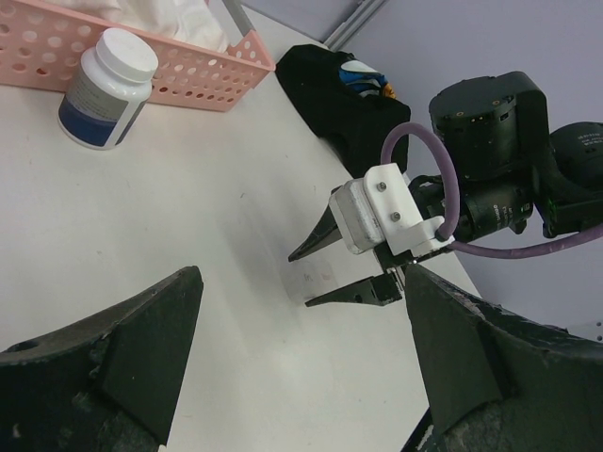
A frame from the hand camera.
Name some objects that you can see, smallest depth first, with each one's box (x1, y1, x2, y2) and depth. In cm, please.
pink plastic basket: [0, 0, 275, 111], 25.5 cm
white pill bottle: [58, 28, 158, 150], 25.7 cm
white cloth: [44, 0, 229, 53], 37.2 cm
black cloth: [276, 45, 410, 178], 58.3 cm

